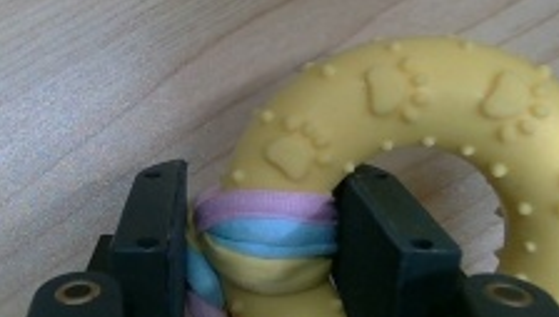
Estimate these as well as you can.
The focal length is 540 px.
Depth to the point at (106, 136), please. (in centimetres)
About 11.8 cm from the camera.
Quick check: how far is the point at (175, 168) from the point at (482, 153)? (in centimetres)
Approximately 4.9 cm.
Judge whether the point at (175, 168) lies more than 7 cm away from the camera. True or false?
true
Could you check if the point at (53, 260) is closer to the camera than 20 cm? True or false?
true
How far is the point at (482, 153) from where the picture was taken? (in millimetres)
It's 86 mm away.
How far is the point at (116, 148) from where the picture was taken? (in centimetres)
Close to 11.8 cm.
